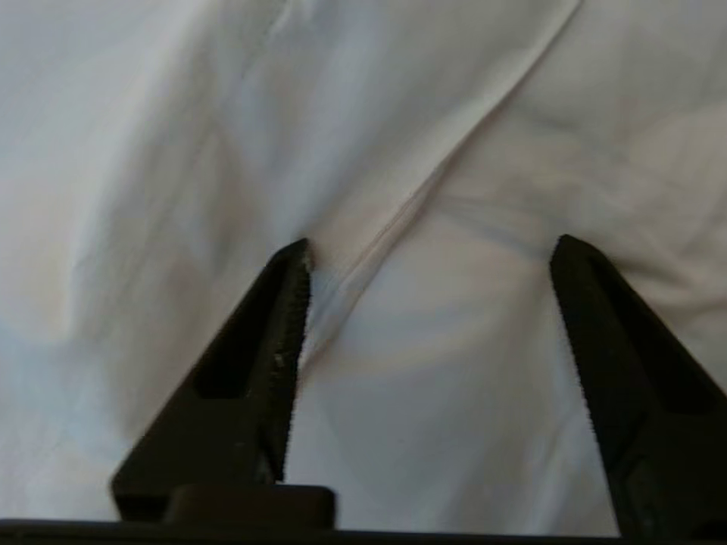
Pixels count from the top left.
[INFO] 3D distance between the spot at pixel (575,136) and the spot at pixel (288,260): 67 millimetres.
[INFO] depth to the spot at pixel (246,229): 115 millimetres.
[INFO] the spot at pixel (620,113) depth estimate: 99 millimetres.
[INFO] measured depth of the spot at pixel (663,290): 101 millimetres.
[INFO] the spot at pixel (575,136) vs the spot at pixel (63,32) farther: The spot at pixel (63,32).
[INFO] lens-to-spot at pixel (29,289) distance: 121 millimetres.
